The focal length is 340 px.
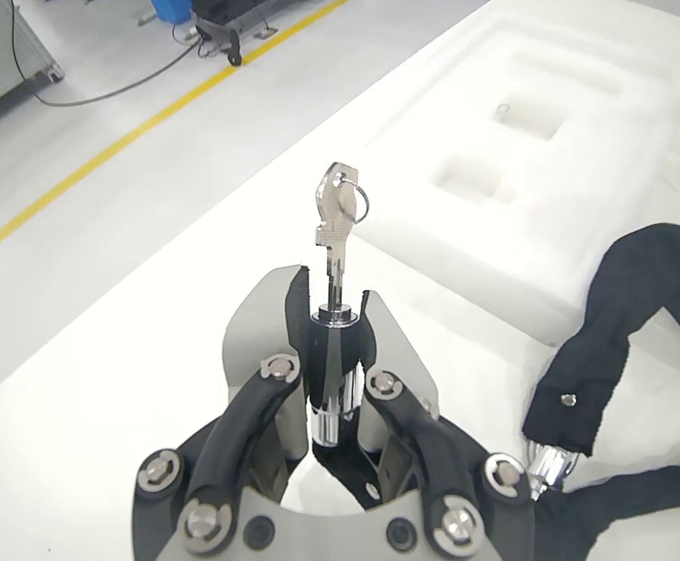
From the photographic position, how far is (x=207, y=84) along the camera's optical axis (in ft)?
5.519

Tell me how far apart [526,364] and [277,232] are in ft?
0.720

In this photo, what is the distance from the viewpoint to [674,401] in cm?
19.3

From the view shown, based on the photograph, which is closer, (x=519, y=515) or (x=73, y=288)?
(x=519, y=515)

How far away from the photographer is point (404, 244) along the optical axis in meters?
0.253

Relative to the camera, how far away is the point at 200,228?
0.317 m

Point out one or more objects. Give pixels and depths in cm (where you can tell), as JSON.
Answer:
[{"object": "key ring", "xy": [363, 201]}, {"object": "lock cylinder", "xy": [331, 356], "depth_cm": 11.9}]

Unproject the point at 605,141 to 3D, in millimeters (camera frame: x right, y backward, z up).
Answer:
(207, -258, 109)

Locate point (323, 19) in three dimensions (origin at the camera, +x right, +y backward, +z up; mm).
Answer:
(-89, -1884, 1462)

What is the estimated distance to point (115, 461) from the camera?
20.9 centimetres

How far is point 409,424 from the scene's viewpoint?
79 mm

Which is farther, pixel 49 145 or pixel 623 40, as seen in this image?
pixel 49 145

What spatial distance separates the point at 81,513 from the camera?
193 mm

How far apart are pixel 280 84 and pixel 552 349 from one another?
5.614 feet

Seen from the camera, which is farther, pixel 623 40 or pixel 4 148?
pixel 4 148

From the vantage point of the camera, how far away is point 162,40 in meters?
2.092

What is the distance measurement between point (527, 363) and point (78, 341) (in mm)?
343

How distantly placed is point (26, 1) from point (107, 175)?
4.647 meters
